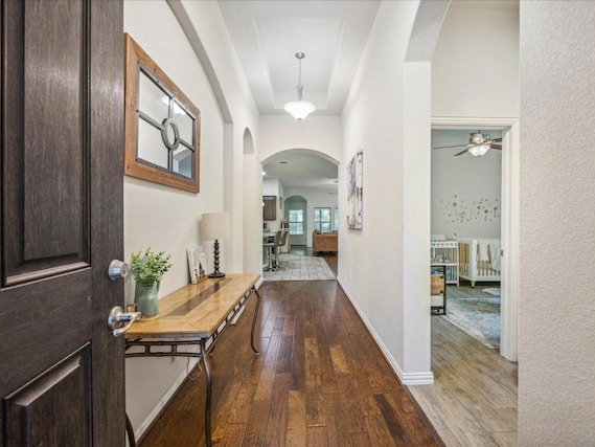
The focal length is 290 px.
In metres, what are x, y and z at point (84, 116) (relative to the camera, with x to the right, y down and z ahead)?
(-0.51, -0.26, 0.72)

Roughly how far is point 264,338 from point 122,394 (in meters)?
2.20

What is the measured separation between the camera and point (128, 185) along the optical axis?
152 centimetres

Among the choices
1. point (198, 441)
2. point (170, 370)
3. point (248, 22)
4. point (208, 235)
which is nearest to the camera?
point (198, 441)

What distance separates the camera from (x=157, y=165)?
1.81 metres

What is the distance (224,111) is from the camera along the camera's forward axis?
3.31 meters

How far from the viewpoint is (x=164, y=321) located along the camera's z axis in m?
1.43

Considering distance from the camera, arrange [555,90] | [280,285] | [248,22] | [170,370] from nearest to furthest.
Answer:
1. [555,90]
2. [170,370]
3. [248,22]
4. [280,285]

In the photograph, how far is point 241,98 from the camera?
13.0 feet

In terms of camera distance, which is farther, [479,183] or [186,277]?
[479,183]

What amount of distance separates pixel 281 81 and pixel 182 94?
2.91 metres

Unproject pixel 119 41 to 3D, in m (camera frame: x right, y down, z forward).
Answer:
(-0.52, -0.54, 0.88)

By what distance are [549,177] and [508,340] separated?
2275 mm

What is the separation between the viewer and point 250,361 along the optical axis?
2.50 meters

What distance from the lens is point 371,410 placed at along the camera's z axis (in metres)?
1.81

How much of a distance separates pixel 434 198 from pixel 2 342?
6301 millimetres

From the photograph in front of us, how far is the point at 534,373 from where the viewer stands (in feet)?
2.73

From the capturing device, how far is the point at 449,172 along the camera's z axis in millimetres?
5823

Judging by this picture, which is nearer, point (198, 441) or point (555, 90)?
point (555, 90)

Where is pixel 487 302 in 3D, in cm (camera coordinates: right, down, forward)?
(279, 115, 414)

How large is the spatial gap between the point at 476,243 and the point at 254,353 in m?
4.53

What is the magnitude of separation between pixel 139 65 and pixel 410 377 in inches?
103

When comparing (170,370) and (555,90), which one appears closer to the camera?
(555,90)
